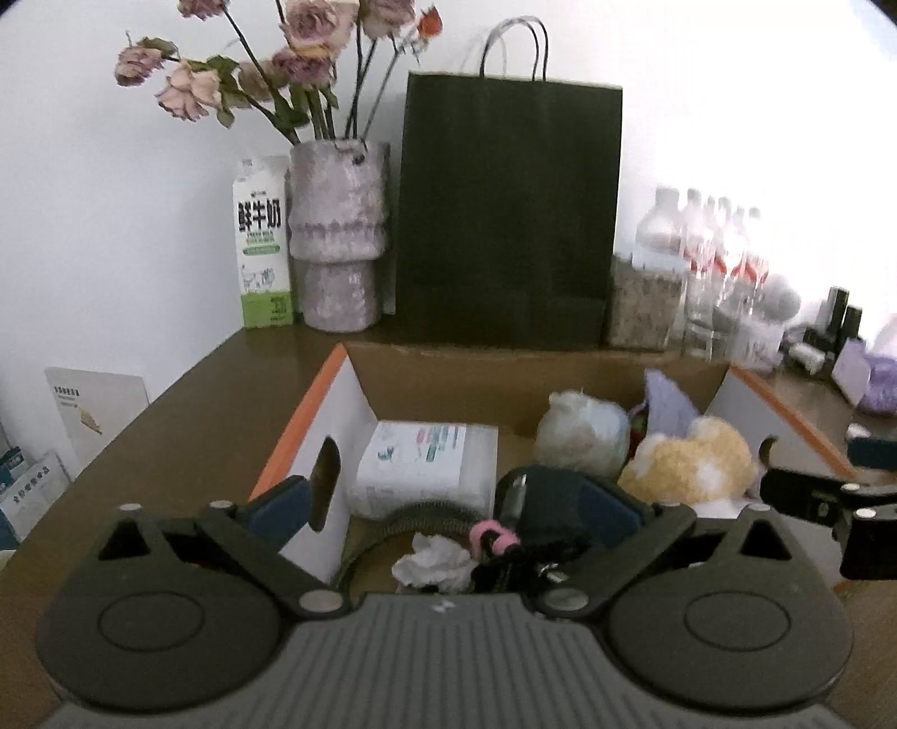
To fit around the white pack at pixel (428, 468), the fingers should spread 7.6cm.
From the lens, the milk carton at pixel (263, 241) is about 49.3cm away.
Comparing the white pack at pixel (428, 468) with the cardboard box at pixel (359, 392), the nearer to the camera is the white pack.
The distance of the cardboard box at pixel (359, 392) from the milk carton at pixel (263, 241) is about 31.6cm.
